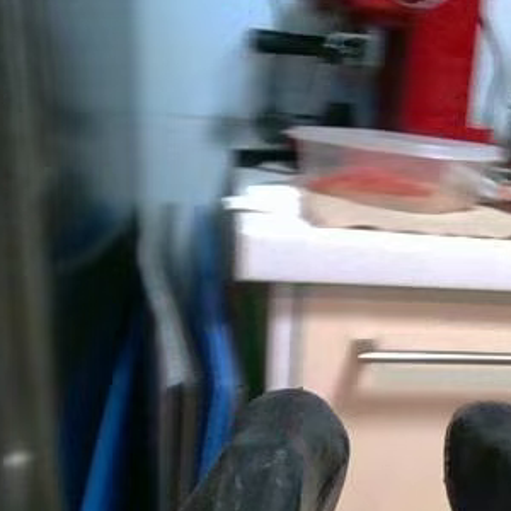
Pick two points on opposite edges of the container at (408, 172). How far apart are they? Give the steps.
Real size: about 16.5 cm
Endpoints: (300, 158), (482, 183)
Apparent size = sqrt((482 - 300)^2 + (183 - 158)^2) = 184 px
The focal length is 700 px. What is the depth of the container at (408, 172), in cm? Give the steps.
Distance = focal length * real size / apparent size = 700 * 16.5 / 184 = 62.8 cm
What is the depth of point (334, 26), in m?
0.83
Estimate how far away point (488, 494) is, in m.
0.09
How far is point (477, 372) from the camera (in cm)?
53.7
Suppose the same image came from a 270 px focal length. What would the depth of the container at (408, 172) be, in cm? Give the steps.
Distance = focal length * real size / apparent size = 270 * 16.5 / 184 = 24.2 cm
